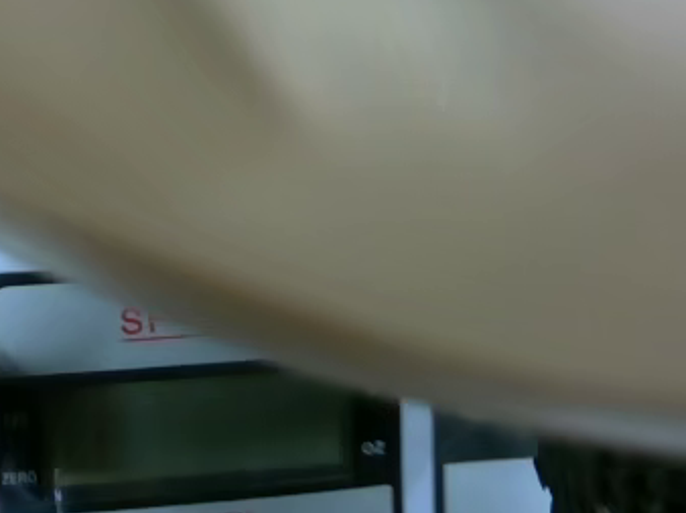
Prompt: My fingers vs the white scale at [153, 445]: how far apart, left to right? Tell me briefly.
Response: Should be 1.5 cm left.

Prompt: fingertips to the white scale at [153, 445], forward component along the gripper's pointing direction only? Answer in a sentence.
Response: That'd be 0.9 cm.

Prompt: I'm the arm. In my wrist camera, how far is the white scale at [153, 445] above or below where I'm pointing? Answer in a sentence.
Response: Jog 1.5 cm down.

